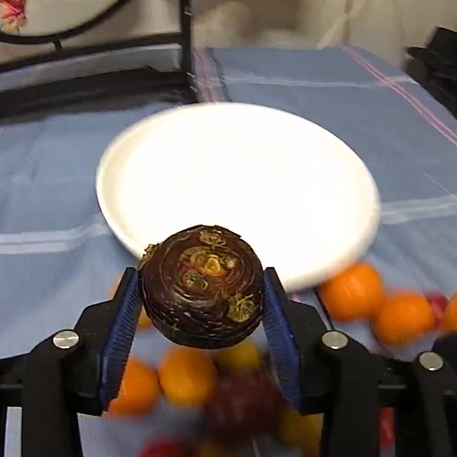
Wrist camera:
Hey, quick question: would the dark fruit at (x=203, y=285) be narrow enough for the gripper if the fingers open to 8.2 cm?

Yes

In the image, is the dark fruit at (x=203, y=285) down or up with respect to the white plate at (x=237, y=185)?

Down

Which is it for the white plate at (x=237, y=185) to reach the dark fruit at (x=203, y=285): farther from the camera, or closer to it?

Closer

